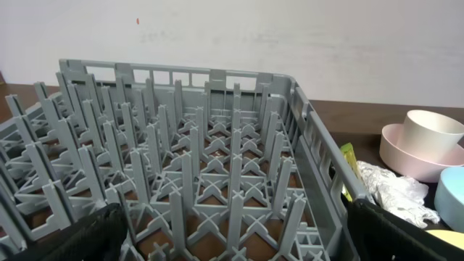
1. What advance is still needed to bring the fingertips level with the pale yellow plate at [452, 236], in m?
Approximately 0.114m.
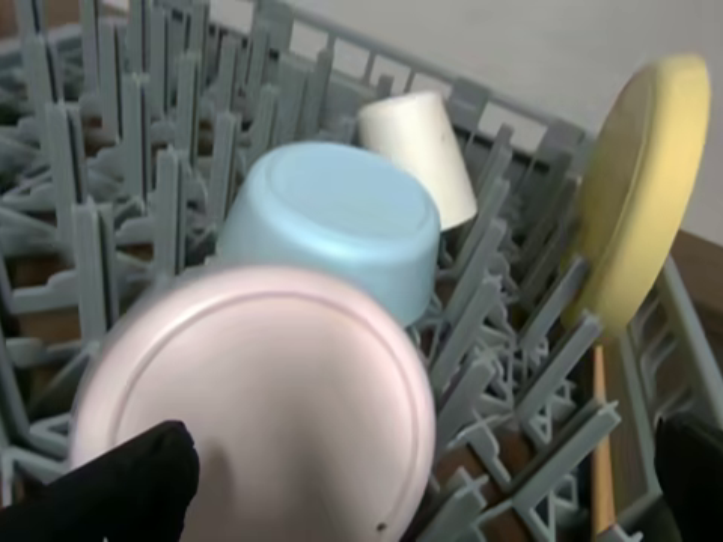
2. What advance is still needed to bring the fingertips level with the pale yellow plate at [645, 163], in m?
Approximately 0.163m.
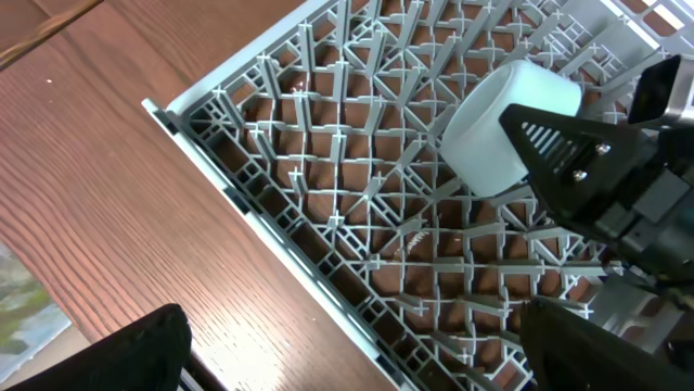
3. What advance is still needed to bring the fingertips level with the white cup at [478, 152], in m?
Approximately 0.178m.
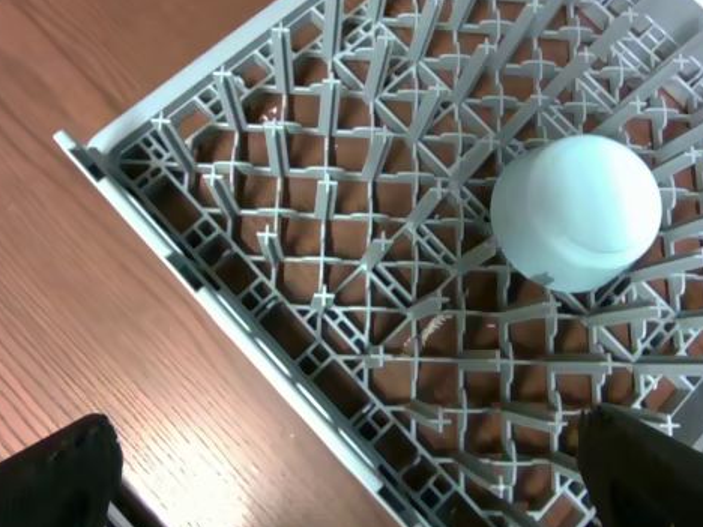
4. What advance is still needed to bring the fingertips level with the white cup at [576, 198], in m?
Approximately 0.245m.
